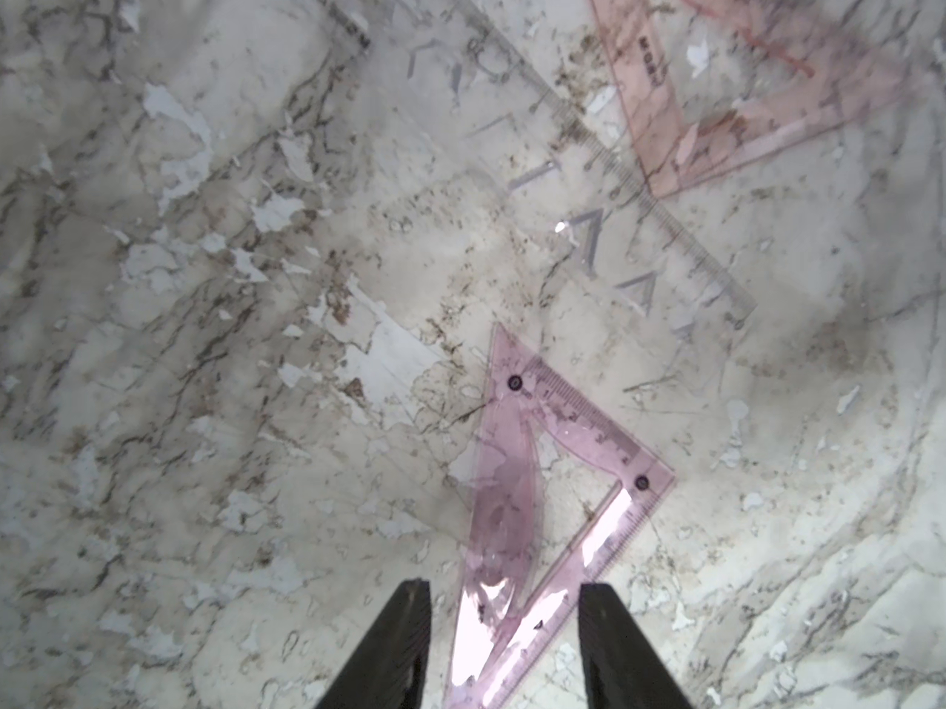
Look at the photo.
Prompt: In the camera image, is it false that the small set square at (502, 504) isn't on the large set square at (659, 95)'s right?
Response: no

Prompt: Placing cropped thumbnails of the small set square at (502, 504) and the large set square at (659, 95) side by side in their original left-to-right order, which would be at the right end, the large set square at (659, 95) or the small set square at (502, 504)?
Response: the large set square

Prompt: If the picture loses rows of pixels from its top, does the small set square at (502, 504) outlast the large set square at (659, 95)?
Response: yes

